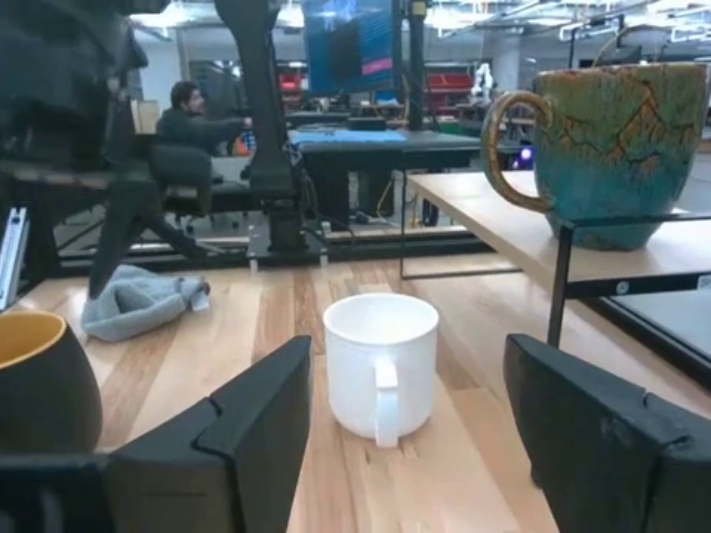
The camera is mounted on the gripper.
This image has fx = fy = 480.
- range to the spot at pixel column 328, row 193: 114cm
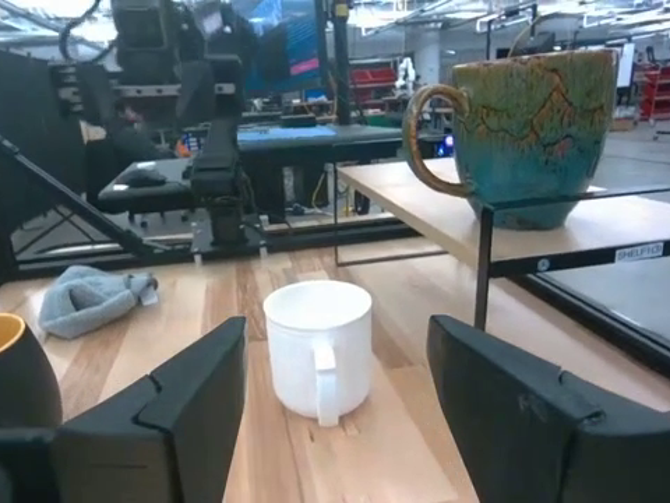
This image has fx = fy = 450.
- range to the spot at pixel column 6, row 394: 27cm
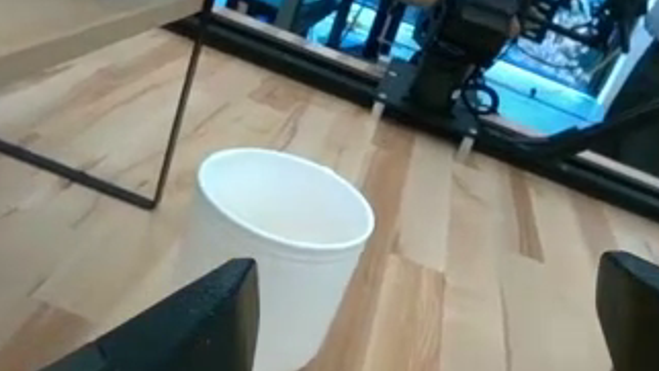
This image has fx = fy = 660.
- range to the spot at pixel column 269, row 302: 30cm
